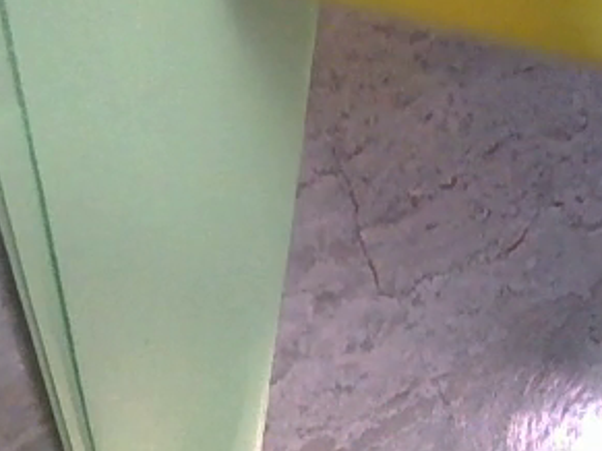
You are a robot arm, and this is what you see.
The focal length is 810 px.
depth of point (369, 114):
103 millimeters
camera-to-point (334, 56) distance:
97 millimeters
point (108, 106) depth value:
74 millimeters
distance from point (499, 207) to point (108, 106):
70 millimeters
